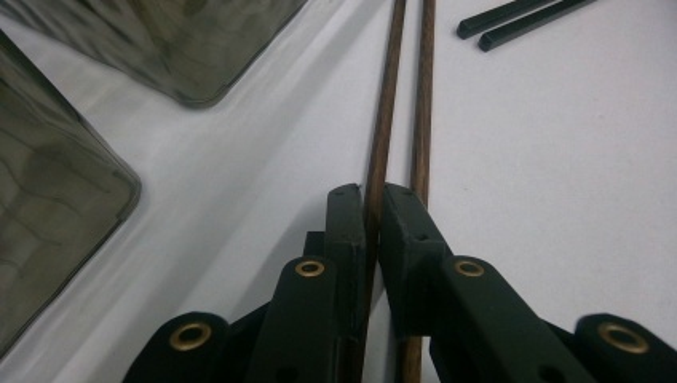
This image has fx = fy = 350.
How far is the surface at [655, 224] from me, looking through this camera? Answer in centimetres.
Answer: Approx. 12.2 cm
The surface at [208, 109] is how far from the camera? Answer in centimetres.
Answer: Approx. 12.8 cm
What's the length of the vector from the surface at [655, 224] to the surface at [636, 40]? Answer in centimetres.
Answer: Approx. 9.5 cm
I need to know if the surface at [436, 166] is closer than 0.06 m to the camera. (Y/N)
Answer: N
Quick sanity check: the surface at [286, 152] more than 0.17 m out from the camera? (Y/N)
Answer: N
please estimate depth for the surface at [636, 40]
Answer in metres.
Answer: Approx. 0.162 m
